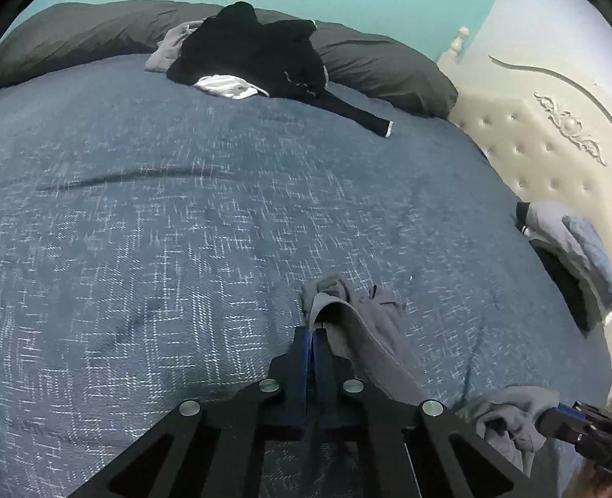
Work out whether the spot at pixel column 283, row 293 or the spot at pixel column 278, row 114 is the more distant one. spot at pixel column 278, row 114
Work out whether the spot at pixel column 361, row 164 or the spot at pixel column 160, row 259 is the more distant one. spot at pixel column 361, row 164
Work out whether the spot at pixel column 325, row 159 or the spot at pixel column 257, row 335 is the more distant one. spot at pixel column 325, row 159
